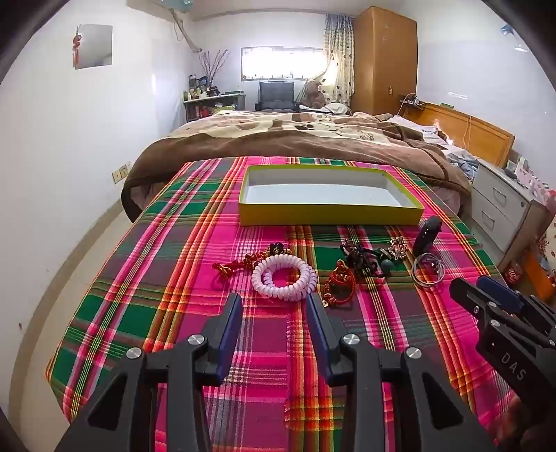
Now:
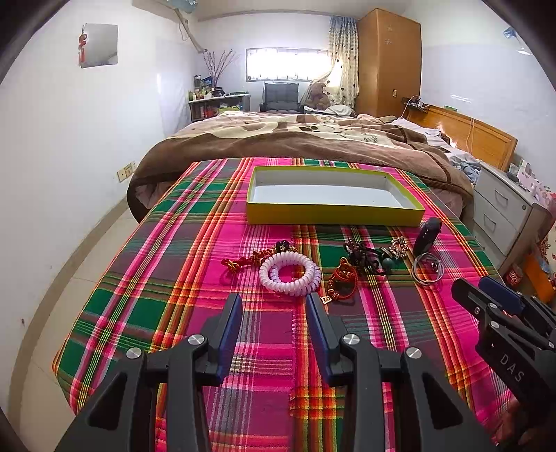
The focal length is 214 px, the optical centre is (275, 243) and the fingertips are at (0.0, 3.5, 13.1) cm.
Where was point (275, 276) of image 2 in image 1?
[269, 280]
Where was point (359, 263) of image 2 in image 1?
[357, 265]
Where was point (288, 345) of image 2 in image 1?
[283, 353]
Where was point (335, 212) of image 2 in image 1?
[332, 212]
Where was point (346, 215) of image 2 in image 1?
[343, 215]
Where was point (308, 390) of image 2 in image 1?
[304, 401]
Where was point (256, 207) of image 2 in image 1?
[250, 207]
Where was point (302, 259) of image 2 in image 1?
[297, 262]
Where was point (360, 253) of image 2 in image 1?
[358, 255]
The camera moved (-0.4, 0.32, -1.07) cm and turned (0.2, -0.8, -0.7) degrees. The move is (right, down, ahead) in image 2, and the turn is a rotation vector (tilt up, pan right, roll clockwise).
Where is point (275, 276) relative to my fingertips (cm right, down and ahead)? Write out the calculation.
Match in image 1: (269, 280)
Lens distortion: small
Corrected for the turn = (269, 280) rotated by (-0.2, 0.8, 0.7) degrees = (272, 281)
Shift in y = 281 − 276 = 5 px, too small to triangulate
Depth by eye ≈ 21.6 cm
Right of the camera = (x − centre x) × depth ÷ focal length = (275 − 275) × 21.6 ÷ 214 = 0.0 cm
Down from the camera = (y − centre y) × depth ÷ focal length = (276 − 243) × 21.6 ÷ 214 = 3.3 cm
Offset = (right, down, depth) − fingertips = (0.0, 3.3, 21.6) − (0.0, 3.5, 13.1) = (0.0, -0.2, 8.5) cm
Between the fingers? no
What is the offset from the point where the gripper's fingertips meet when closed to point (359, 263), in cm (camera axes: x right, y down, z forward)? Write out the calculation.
Match in image 1: (357, 265)
Lens distortion: small
Corrected for the turn = (357, 265) rotated by (-0.2, 0.8, 0.7) degrees = (360, 267)
Shift in y = 267 − 263 = 4 px, too small to triangulate
Depth by eye ≈ 21.5 cm
Right of the camera ≈ 8.9 cm
Down from the camera ≈ 2.1 cm
Offset = (right, down, depth) − fingertips = (8.9, 2.1, 21.5) − (0.0, 3.5, 13.1) = (8.9, -1.4, 8.4) cm
Between the fingers? no
